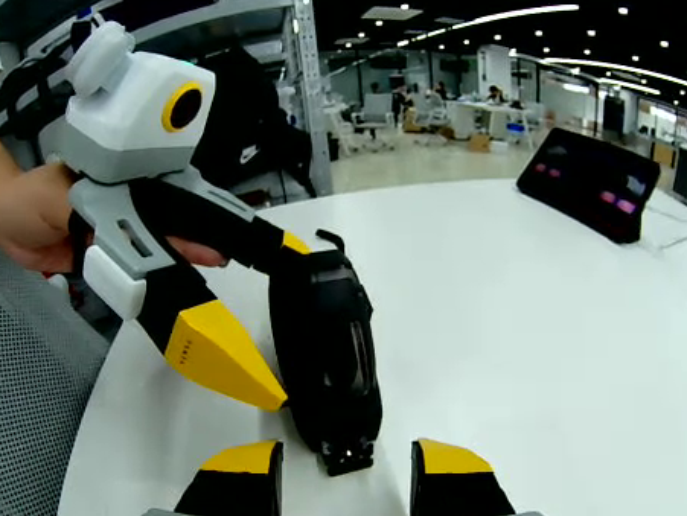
1. Which of these two is further from the camera: pixel x=389, y=475, pixel x=136, y=89?
Pixel x=389, y=475.
2. Which one is deeper in the image, pixel x=341, y=489 or pixel x=497, y=363?
Pixel x=497, y=363.
3. Give me the depth of pixel x=451, y=401. (in inches)
7.1 inches, roughly.
4. Between pixel x=259, y=191 and pixel x=547, y=244, which is nearer the lens?
Pixel x=547, y=244 is closest.
5. distance pixel x=451, y=401 and pixel x=389, y=475
(in inches)
About 2.5 inches, straight-line.
6. Now find how far pixel x=136, y=89 is from pixel x=547, y=244. (in inches)
Around 16.4 inches, point to point.
